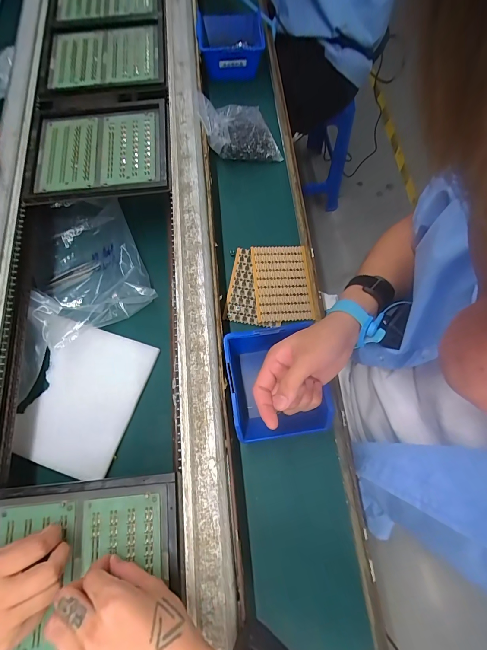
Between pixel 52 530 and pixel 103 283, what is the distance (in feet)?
1.172

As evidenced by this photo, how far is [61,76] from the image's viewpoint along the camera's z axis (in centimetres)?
54.5

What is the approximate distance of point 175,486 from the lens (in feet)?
1.192

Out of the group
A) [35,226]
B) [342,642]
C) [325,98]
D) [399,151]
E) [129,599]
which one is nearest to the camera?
[129,599]

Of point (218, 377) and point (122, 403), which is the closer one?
point (218, 377)

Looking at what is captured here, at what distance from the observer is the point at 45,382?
1.646 ft

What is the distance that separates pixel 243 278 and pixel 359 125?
0.940 m

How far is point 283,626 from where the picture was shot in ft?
1.300

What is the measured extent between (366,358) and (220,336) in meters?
0.204

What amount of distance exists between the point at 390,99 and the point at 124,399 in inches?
51.96

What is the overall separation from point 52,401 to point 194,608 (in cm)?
34.1

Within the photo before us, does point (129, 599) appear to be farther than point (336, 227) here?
No

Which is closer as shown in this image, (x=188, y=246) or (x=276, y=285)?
(x=188, y=246)

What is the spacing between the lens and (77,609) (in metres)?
0.272

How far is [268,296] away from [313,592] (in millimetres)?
400

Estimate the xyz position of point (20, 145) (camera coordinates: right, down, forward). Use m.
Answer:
(-0.350, -0.282, 0.510)

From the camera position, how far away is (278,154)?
0.583 metres

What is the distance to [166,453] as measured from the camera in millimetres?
483

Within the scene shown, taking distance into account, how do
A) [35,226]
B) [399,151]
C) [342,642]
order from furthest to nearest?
[399,151], [35,226], [342,642]

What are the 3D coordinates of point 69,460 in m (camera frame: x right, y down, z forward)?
(-0.249, 0.193, 0.464)

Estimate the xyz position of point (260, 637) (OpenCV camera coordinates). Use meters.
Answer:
(0.016, 0.296, 0.308)

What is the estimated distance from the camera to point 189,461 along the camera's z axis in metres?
0.369

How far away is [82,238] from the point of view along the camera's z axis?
579 mm
